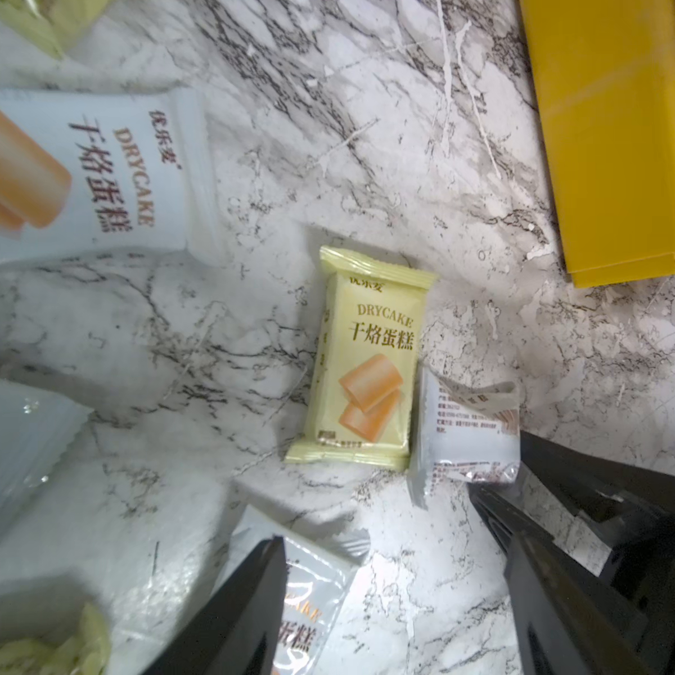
Would the white cookie packet at pixel (467, 420) remain out ahead of the end effector after it moves 40 mm forward?
A) Yes
B) No
Answer:
A
Would the small pale yellow packet at pixel (370, 329) remain out ahead of the end effector after it moves 30 mm forward?
A) Yes
B) No
Answer:
A
In which direction and by how much should the end effector translate sideways to align with the small pale yellow packet at pixel (370, 329)? (in mm) A rough figure will do.
Answer:
8 mm to the left
